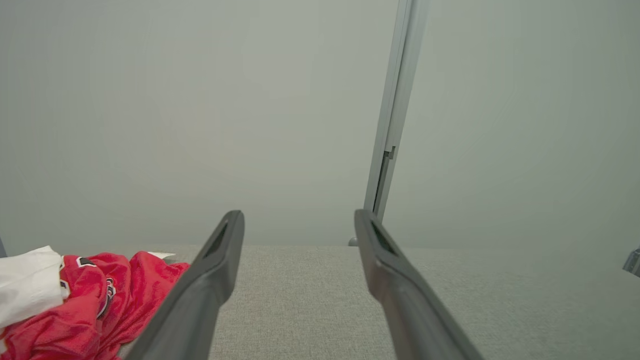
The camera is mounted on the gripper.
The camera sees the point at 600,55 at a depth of 0.731 m.
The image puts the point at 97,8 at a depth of 0.518 m.
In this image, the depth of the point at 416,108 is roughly 0.717 m.
